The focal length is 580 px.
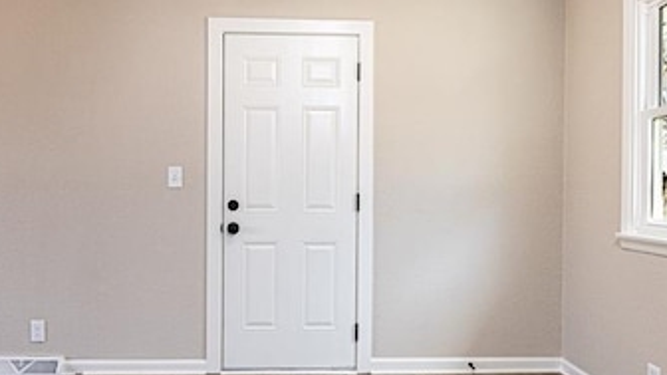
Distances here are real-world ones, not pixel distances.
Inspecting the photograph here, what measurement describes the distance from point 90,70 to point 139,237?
1044 millimetres

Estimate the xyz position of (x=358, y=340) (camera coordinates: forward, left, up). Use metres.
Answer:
(3.49, -0.15, -0.94)

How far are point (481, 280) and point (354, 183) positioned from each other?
99 cm

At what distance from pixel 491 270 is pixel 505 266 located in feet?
0.30

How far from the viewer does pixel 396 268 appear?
354cm

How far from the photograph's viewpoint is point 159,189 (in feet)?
11.4

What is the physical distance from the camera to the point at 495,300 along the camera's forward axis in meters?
3.55

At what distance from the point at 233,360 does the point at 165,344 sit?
0.42 meters

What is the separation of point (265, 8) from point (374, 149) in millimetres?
1079

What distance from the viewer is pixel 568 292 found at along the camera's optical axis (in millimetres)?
3484

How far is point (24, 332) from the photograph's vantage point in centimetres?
343

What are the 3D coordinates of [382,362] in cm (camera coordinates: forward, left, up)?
(350, -30, -108)

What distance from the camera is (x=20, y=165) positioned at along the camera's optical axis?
3.47 metres

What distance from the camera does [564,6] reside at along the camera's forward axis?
142 inches

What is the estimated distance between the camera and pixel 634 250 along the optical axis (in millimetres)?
2749

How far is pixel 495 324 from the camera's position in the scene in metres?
3.54

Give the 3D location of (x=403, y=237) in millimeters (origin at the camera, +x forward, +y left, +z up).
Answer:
(3542, -437, -311)

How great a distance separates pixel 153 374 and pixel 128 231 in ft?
2.87
